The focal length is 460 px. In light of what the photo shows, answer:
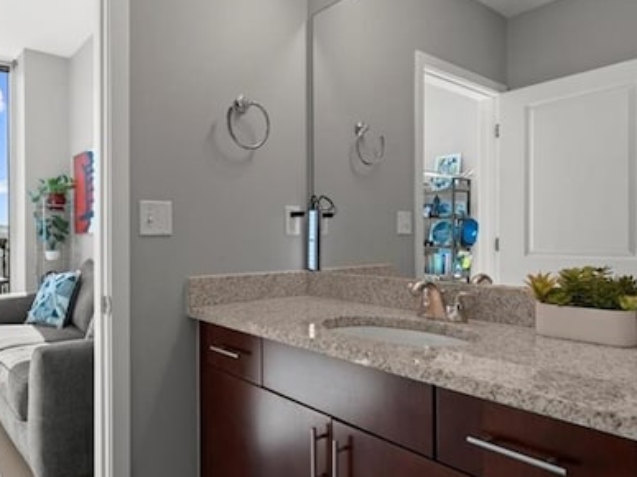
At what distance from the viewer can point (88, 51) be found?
3854 mm

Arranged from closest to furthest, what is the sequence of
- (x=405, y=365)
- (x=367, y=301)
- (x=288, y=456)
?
(x=405, y=365) < (x=288, y=456) < (x=367, y=301)

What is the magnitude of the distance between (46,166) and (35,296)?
1531 millimetres

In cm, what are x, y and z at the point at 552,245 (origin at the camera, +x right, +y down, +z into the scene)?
(63, 2, 141)

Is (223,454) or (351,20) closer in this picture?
(223,454)

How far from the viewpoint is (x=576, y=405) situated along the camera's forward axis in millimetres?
783

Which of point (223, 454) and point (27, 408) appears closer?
point (223, 454)

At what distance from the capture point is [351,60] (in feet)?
6.26

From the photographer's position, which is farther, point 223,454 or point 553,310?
point 223,454

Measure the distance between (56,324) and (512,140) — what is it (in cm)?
281

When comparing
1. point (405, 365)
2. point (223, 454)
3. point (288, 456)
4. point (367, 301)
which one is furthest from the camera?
point (367, 301)

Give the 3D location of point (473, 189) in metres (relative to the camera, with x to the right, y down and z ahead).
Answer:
(0.48, -0.15, 1.60)

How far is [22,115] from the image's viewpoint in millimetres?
3983

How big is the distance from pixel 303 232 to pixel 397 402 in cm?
105

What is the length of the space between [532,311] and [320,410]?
0.67 meters

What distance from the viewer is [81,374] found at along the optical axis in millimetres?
1873

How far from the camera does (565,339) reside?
1.26m

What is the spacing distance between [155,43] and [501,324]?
1.42 m

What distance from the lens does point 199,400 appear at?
64.5 inches

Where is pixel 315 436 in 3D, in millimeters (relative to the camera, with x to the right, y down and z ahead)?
(-16, 513, 1215)

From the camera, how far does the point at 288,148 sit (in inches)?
76.3

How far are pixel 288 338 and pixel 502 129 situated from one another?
0.91 meters

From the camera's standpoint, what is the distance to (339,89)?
6.37ft
